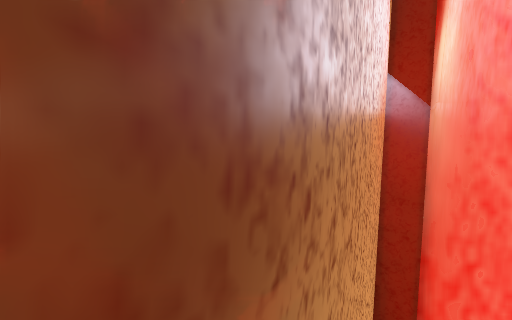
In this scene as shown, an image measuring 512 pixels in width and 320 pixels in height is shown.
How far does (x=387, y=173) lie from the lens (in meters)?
2.079

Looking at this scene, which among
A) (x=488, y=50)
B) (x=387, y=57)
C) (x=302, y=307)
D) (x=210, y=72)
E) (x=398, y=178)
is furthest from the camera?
(x=398, y=178)

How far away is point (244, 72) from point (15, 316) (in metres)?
0.126

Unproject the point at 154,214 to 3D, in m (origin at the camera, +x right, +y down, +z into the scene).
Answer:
(-0.034, 0.018, 0.097)

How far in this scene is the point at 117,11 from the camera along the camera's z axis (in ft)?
0.264

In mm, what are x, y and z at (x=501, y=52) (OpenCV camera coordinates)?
(558, -244, 657)

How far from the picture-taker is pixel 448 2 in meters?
1.465

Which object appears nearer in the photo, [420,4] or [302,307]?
[302,307]

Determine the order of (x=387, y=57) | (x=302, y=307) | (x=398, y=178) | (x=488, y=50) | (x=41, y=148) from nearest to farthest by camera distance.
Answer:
(x=41, y=148) < (x=302, y=307) < (x=488, y=50) < (x=387, y=57) < (x=398, y=178)

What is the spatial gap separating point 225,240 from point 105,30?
0.101 metres

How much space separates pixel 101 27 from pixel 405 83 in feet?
7.501

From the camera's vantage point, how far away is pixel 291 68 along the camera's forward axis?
0.213m

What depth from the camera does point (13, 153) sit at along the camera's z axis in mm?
60

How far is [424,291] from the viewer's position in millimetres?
1701

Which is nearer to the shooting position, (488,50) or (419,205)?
(488,50)

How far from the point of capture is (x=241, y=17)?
0.143 meters

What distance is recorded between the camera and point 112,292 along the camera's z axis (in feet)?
0.276

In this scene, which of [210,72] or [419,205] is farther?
[419,205]

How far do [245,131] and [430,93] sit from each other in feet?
7.239

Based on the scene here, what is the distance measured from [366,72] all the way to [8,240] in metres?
0.765

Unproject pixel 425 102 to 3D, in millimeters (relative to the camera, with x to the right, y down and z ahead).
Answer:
(1158, -393, 1973)

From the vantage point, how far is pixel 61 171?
0.069 meters

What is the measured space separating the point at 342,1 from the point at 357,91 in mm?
225
